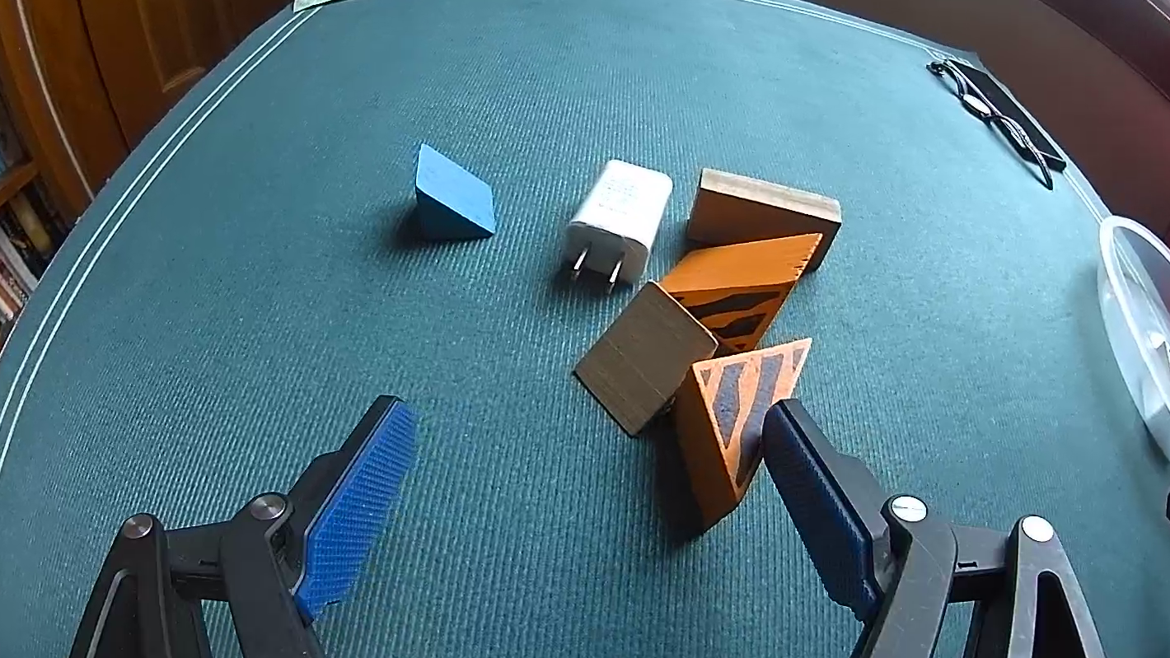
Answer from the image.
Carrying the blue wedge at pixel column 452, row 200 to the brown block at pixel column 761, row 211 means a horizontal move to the right in the frame.
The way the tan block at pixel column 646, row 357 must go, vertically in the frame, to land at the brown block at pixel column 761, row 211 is up.
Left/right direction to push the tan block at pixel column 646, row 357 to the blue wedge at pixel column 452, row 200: left.
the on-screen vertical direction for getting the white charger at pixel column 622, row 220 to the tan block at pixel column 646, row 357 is down
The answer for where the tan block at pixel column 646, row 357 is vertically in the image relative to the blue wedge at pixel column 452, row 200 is down.
